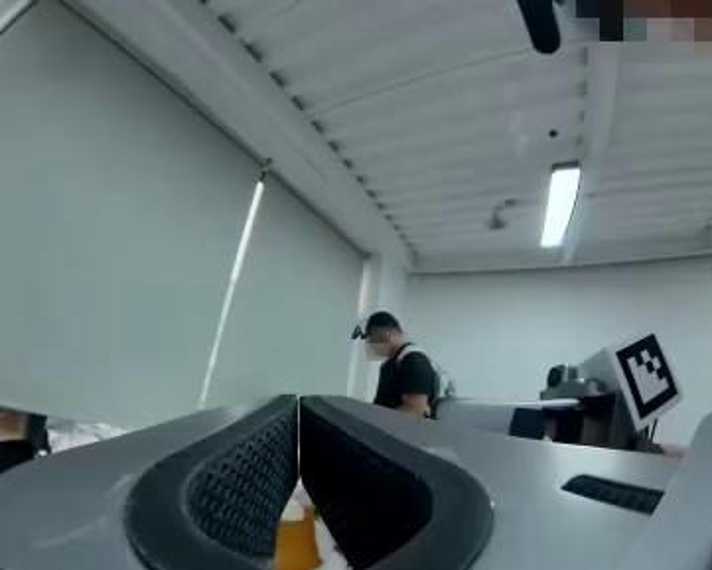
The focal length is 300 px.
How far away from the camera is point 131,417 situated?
110.9 cm

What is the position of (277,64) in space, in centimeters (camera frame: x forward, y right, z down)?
(146.1, -42.3, -133.1)

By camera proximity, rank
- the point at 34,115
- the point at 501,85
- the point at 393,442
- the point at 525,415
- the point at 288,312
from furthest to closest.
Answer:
the point at 288,312
the point at 501,85
the point at 34,115
the point at 525,415
the point at 393,442

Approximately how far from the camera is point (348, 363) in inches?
115.10

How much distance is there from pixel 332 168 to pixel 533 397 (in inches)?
121.11

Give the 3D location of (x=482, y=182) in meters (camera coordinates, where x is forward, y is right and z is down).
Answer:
(2.410, 1.084, -0.832)

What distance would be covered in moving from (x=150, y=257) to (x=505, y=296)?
350.0 cm

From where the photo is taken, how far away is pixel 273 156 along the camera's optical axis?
6.244 feet

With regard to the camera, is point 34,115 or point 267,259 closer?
point 34,115

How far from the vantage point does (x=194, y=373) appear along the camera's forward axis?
1.442m

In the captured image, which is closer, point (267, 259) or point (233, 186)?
point (233, 186)

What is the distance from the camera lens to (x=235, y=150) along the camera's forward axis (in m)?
1.675

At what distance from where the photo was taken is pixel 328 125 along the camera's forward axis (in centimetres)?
195.0

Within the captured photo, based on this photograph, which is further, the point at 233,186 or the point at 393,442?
the point at 233,186

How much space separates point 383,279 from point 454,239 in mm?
959

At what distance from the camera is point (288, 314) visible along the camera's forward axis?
2149 mm

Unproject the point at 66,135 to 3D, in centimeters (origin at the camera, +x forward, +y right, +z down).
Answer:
(77.8, -119.0, -61.9)

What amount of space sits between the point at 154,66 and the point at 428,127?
5.782 feet

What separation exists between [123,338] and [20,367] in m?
0.461

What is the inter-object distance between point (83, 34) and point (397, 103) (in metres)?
1.828

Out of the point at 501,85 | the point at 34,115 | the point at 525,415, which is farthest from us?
the point at 501,85

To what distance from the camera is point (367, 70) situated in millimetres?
1503

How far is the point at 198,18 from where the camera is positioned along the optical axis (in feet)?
3.363
